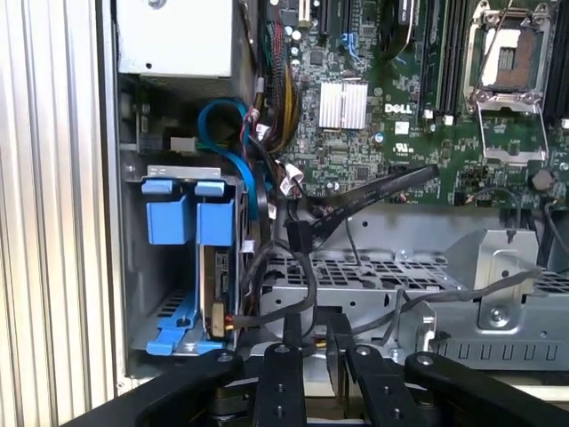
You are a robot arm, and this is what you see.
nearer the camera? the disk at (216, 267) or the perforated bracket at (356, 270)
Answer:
The disk is in front.
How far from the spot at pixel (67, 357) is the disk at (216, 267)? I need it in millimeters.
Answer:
About 291mm.
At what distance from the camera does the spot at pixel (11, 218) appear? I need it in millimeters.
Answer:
Somewhere near 365mm.
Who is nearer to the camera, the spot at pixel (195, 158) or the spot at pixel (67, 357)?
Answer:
The closer one is the spot at pixel (195, 158).
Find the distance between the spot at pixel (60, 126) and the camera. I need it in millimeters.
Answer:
The camera is 354mm from the spot at pixel (60, 126).
